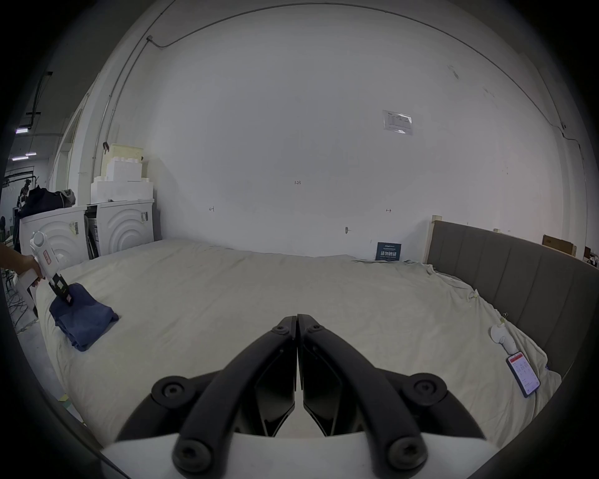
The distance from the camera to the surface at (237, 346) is 13.7 inches.
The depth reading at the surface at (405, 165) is 39.0 inches.
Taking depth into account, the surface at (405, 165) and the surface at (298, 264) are 37.7 inches apart.
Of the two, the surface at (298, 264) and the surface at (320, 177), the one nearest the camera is the surface at (298, 264).
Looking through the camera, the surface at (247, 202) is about 46.5 inches away.
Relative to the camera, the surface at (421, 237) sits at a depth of 41.9 inches.
